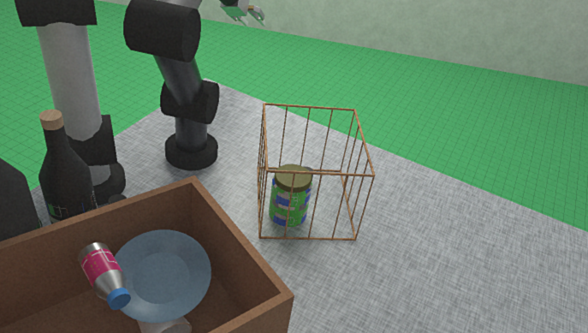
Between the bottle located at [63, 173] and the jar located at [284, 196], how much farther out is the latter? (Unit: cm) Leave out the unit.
19.3
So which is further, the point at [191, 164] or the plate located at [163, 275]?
point at [191, 164]
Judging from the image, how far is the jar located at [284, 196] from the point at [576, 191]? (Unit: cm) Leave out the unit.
187.4
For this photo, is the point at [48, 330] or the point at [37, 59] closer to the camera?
point at [48, 330]
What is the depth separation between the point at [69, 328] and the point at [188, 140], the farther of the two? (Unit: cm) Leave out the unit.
30.6
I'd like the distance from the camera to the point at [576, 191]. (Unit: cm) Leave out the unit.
226.6
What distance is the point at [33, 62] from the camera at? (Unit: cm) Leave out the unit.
254.7
